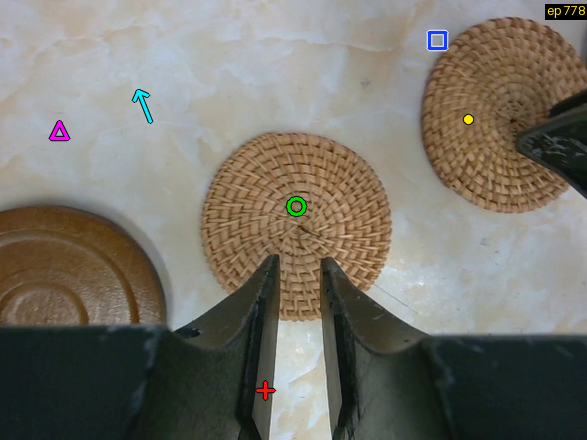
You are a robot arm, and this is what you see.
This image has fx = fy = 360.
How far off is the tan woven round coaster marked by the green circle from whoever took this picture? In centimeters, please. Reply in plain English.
Approximately 18.3 centimeters.

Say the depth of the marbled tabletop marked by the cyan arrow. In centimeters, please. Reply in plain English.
The marbled tabletop marked by the cyan arrow sits about 17.5 centimeters away.

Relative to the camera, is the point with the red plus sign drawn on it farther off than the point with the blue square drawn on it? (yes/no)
No.

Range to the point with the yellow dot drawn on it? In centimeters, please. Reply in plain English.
19.3 centimeters or so.

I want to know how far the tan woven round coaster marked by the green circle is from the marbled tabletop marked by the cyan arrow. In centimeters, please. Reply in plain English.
The distance is about 9.7 centimeters.

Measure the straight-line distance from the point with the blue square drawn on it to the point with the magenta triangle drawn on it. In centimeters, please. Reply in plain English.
roughly 20.0 centimeters

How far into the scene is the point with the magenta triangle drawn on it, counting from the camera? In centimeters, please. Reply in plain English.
17.2 centimeters.

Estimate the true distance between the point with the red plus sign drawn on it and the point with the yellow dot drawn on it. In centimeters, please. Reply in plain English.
I get 17.4 centimeters.

